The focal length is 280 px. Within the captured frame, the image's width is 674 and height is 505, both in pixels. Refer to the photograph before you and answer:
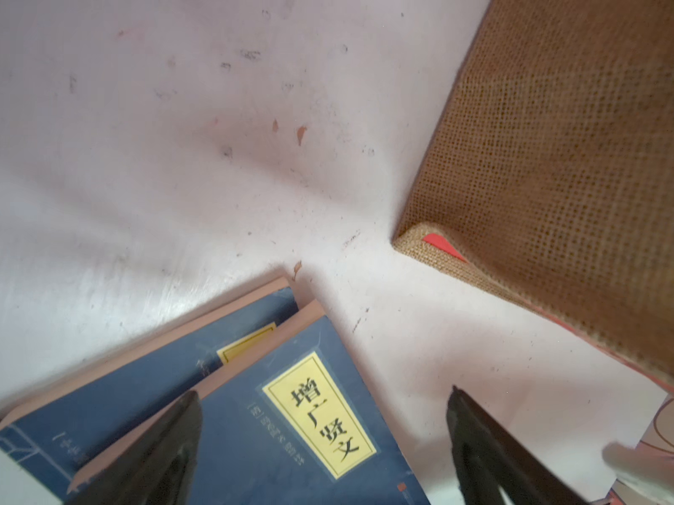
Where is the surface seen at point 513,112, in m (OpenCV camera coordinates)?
(0.085, -0.064, 0.141)

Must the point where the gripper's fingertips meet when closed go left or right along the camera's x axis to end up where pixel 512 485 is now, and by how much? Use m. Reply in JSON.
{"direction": "right", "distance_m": 0.044}

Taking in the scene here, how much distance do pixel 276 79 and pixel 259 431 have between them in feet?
0.523

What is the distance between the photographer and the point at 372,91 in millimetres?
140

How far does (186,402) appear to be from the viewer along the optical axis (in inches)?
3.38

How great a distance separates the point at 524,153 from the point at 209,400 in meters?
0.181

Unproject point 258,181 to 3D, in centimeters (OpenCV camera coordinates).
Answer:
(-3.7, -3.1, 12.8)

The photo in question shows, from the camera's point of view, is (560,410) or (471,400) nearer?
(471,400)

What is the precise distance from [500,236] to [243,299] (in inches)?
4.92

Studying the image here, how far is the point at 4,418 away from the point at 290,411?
12.1 cm

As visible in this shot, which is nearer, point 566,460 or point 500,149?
point 500,149

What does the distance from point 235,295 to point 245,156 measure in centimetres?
6.3

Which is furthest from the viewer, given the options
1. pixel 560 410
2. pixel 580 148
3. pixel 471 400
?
pixel 560 410

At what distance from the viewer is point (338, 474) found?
18.1 cm

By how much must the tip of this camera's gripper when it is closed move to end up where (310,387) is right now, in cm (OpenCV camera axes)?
(-0.9, 1.7, 5.2)

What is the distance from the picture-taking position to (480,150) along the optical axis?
0.150 meters

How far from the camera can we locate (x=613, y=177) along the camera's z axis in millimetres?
106

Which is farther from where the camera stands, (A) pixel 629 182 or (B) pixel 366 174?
(B) pixel 366 174

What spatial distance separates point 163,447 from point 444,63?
195 mm

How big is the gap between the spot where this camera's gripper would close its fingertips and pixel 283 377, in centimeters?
4.9

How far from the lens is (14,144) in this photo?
8.9 cm

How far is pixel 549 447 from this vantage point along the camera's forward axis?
0.381 m

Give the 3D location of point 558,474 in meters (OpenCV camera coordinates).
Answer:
(0.315, 0.297, 0.428)

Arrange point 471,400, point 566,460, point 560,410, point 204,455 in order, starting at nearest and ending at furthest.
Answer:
point 471,400 → point 204,455 → point 560,410 → point 566,460

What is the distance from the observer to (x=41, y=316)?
0.106 m

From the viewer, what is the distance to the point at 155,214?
0.113 meters

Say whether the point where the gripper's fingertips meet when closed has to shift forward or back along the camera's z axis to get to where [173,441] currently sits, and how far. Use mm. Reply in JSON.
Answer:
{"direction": "back", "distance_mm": 18}
